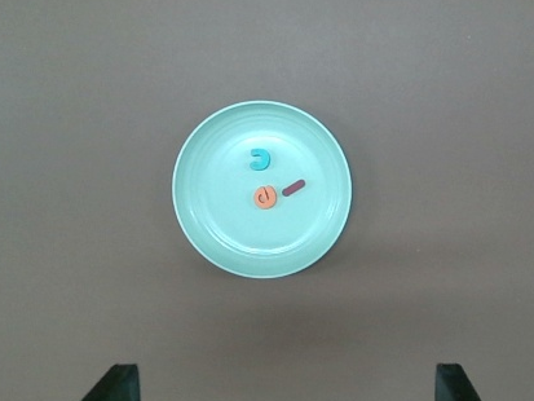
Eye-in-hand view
Check the distance from my fingertips to the green plate located at x=213, y=238.

42.0 centimeters

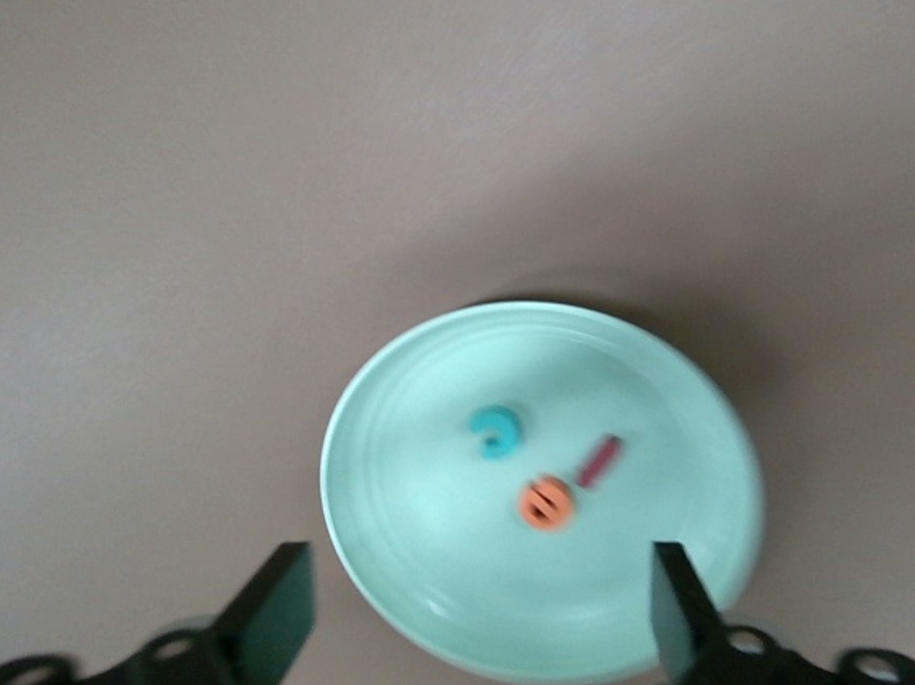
Check the distance from my fingertips to the plate located at x=404, y=559.

16.6 centimeters

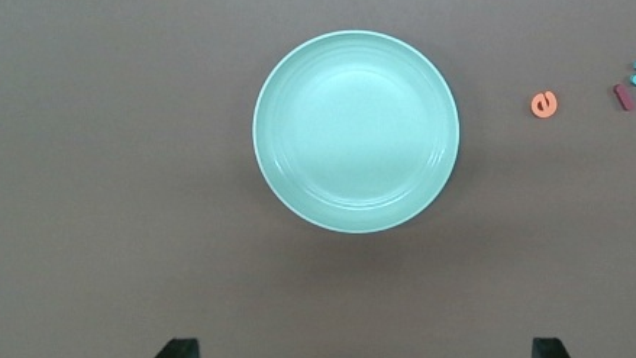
Check the distance from my fingertips to the green plate located at x=354, y=134.

40.0 centimeters

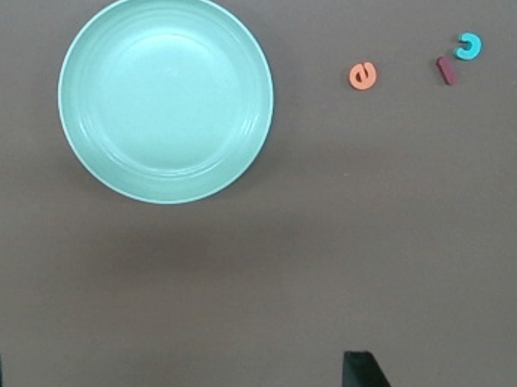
Check the distance from my fingertips to the green plate located at x=164, y=96.

40.2 centimeters

